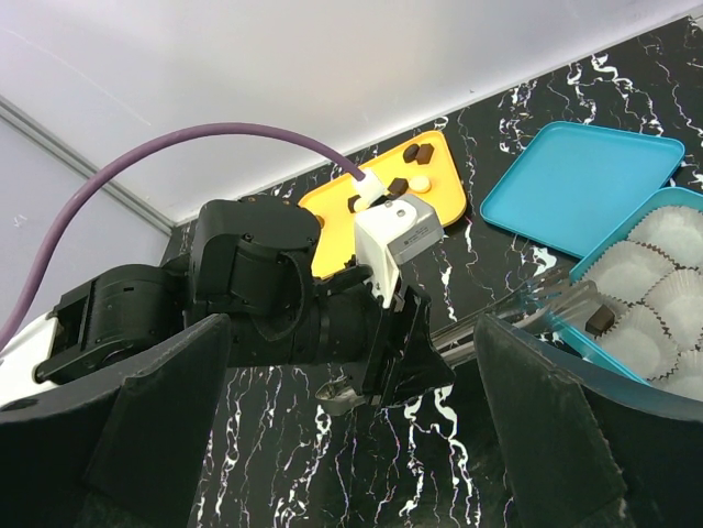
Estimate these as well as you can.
### Check whether the distance from the camera to the white pleated paper cups near (670, 292) is below 40 inches. Answer yes or no.
yes

### What's the depth to the surface at (335, 338)?
12.0 inches

### If I'm looking through this camera, how far away is the surface at (604, 356)?
15.2 inches

